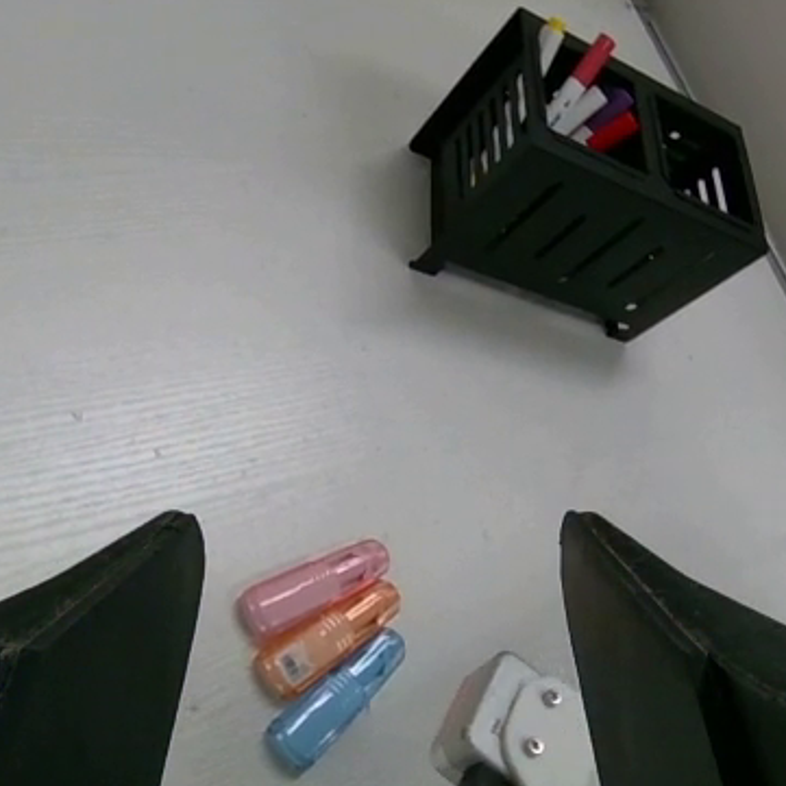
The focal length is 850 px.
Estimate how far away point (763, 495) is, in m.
0.653
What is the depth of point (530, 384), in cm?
56.5
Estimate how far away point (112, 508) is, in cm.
39.4
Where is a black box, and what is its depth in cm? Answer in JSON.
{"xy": [610, 236], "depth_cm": 51.8}
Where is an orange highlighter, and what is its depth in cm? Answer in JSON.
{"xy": [297, 660], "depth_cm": 40.0}
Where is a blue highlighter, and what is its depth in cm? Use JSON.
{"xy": [314, 721], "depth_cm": 39.3}
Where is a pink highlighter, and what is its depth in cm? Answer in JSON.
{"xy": [310, 586], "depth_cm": 41.7}
